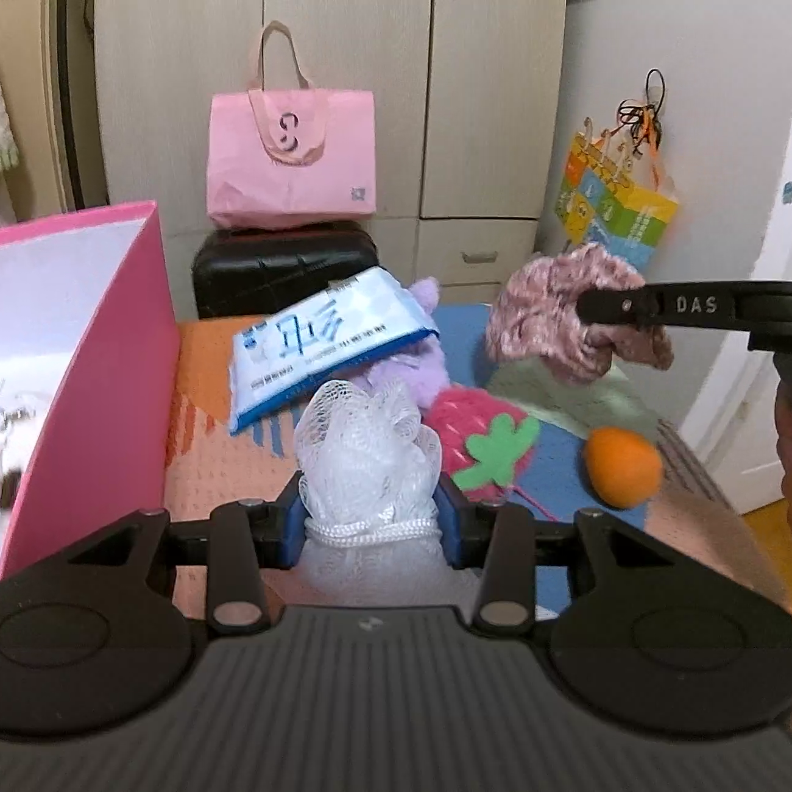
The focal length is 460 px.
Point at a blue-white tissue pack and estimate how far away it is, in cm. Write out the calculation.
Location: (364, 317)
Opposite edges: (230, 385), (412, 296)
Size in pixels = √((412 − 230)² + (385 − 296)²) = 203 px
Real size ≈ 12.2 cm
Distance = focal length × real size ÷ size in pixels = 460 × 12.2 ÷ 203 = 27.6 cm
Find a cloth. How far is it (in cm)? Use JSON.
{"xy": [533, 320], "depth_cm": 24.7}
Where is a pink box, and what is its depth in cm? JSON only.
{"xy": [73, 292], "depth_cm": 26.6}
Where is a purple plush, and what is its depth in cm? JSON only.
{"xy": [418, 367], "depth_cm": 25.6}
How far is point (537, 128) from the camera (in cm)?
94.0
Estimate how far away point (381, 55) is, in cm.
77.2
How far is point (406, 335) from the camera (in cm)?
24.7
